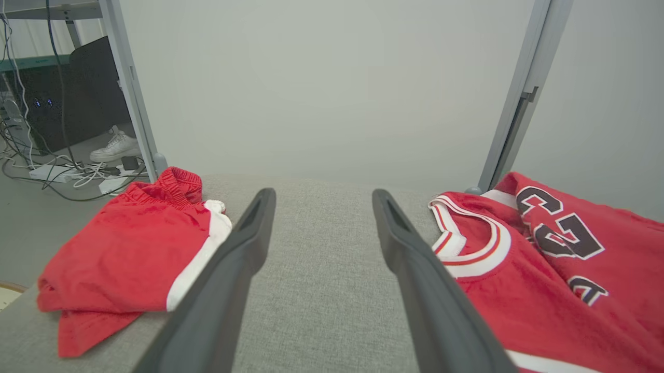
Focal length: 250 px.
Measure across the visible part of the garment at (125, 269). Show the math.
Actual size ≈ 21.1 cm
Edges: (58, 335), (202, 196)
Size in pixels = √((202 − 58)² + (335 − 196)²) = 200 px
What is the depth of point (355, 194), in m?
0.394
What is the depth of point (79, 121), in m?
1.326
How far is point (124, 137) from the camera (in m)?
1.322
